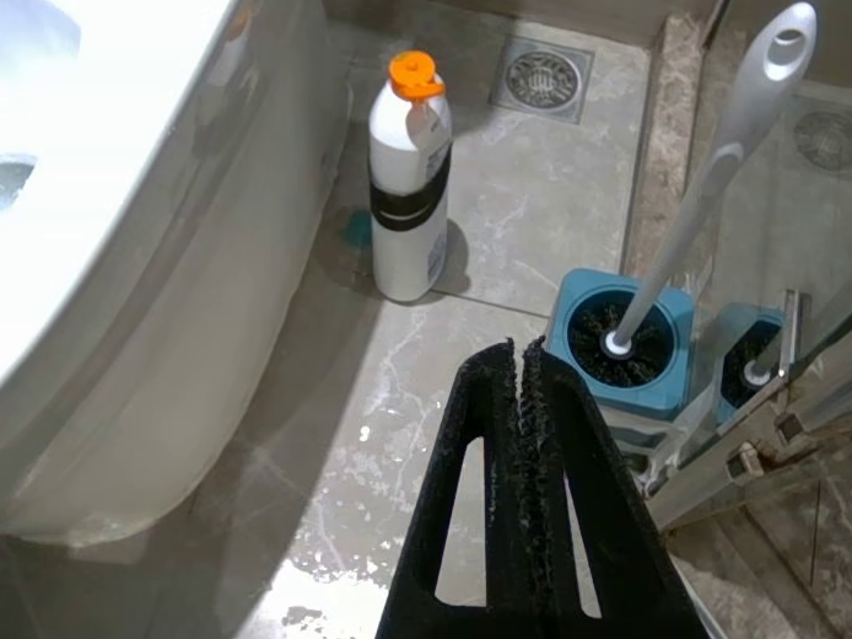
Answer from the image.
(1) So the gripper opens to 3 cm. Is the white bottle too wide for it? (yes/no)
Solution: yes
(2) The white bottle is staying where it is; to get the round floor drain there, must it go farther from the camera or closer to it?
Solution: closer
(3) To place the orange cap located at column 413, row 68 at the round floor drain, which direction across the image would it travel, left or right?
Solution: right
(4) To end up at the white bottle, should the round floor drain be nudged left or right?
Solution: left
